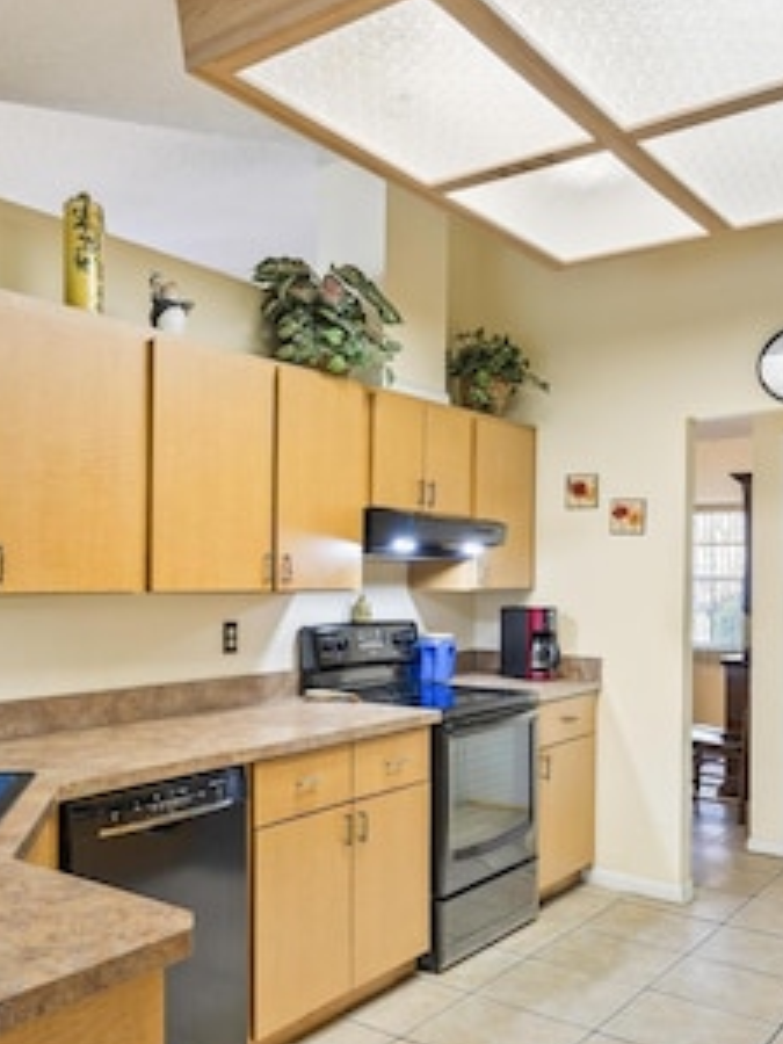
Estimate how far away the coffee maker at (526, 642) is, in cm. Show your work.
Edges: (530, 605), (530, 679)
True size ~ 33.5 cm
Size in the image = 679 - 605 = 74 px
Focal length ~ 980 px
Distance from the camera = focal length * true size / size in the image = 980 * 33.5 / 74 = 443.6 cm
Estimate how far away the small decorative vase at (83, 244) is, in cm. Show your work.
Edges: (84, 192), (84, 311)
True size ~ 34.1 cm
Size in the image = 311 - 192 = 119 px
Distance from the camera = focal length * true size / size in the image = 980 * 34.1 / 119 = 280.8 cm
